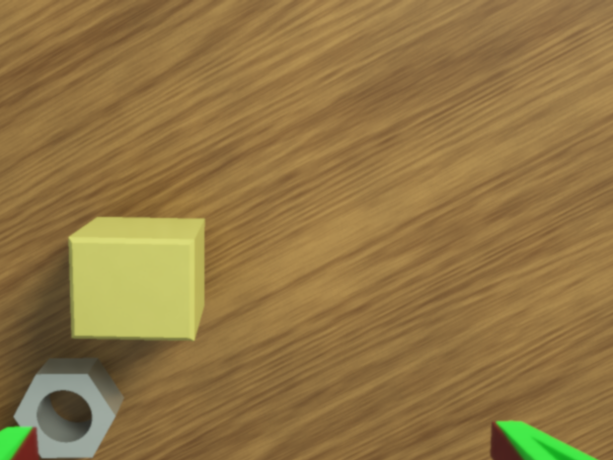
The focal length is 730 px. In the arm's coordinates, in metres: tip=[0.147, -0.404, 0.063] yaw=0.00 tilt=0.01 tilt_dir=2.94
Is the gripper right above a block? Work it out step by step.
Block: pixel (137, 278)
Where the gripper would land: (262, 244)
Gap right in the picture ~ -0.038 m
Gap up in the picture ~ -0.002 m
Picture right, in the arm's axes = (cos(yaw), sin(yaw)) = (cos(0.00), sin(0.00)) = (1.000, 0.000)
Picture up, in the arm's axes = (-sin(yaw), cos(yaw)) = (0.000, 1.000)
Move = gap right * picture right + gap up * picture up = -0.038 * (1.000, 0.000) + (-0.002) * (0.000, 1.000) = (-0.038, -0.002) m
Target = tip + move = (0.147, -0.404) + (-0.038, -0.002) = (0.109, -0.406) m
Length of the move = sqrt((-0.038)**2 + (-0.002)**2) = 0.038 m
Lined up (within 0.02 m)? 0.038 >= 0.02, so no
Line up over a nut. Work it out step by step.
Nut: pixel (63, 430)
Where the gripper would land: (262, 244)
Gap right in the picture ~ -0.075 m
Gap up in the picture ~ -0.069 m
Picture right, in the arm's axes = (cos(yaw), sin(yaw)) = (cos(0.00), sin(0.00)) = (1.000, 0.000)
Picture up, in the arm's axes = (-sin(yaw), cos(yaw)) = (0.000, 1.000)
Move = gap right * picture right + gap up * picture up = -0.075 * (1.000, 0.000) + (-0.069) * (0.000, 1.000) = (-0.075, -0.069) m
Target = tip + move = (0.147, -0.404) + (-0.075, -0.069) = (0.072, -0.473) m
Length of the move = sqrt((-0.075)**2 + (-0.069)**2) = 0.102 m
Lined up to begin with (within 0.02 m)? 0.102 >= 0.02, so no
